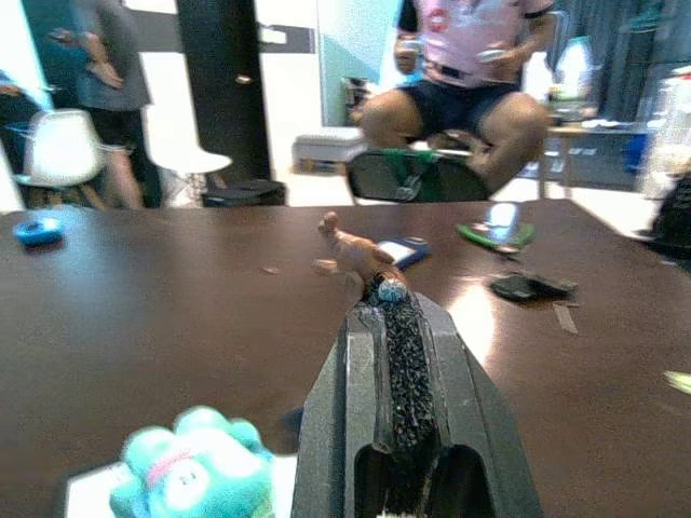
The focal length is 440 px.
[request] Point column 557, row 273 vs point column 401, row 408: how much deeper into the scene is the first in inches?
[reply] 17.2 inches
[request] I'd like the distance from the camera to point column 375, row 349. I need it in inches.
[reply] 3.2 inches
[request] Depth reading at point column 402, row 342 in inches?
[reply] 3.3 inches
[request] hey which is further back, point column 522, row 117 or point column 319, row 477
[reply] point column 522, row 117
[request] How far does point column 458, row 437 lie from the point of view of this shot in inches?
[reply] 2.6 inches
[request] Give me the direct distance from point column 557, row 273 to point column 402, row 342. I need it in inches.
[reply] 19.2 inches
